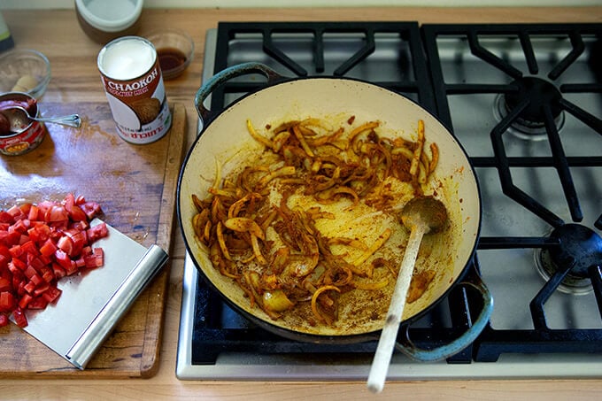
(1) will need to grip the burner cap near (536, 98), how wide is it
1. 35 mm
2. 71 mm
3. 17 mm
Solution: 2
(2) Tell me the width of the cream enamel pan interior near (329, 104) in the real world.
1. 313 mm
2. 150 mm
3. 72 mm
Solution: 1
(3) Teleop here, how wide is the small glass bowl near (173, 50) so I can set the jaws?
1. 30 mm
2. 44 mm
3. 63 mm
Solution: 3
